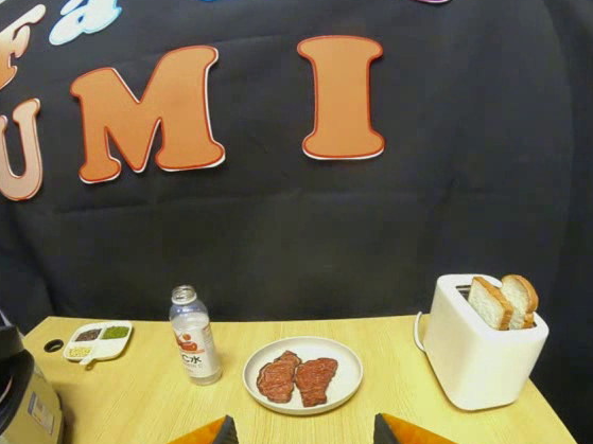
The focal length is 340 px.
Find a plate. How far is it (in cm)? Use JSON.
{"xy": [314, 347], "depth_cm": 57.9}
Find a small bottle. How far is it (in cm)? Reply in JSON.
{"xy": [192, 329], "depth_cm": 47.3}
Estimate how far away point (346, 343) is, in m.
0.61
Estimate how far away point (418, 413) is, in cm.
41.8
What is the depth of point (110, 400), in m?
0.46
